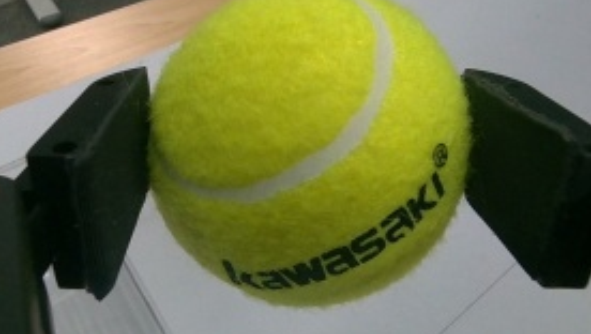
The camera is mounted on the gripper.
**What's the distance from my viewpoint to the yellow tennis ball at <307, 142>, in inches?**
2.5 inches

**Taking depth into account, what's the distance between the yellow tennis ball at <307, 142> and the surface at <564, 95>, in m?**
0.421 metres

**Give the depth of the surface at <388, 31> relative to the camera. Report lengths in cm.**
7.1 centimetres

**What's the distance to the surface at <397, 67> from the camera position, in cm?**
6.8 centimetres

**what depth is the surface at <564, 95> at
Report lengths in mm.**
410 millimetres

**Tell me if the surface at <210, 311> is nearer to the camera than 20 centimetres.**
no

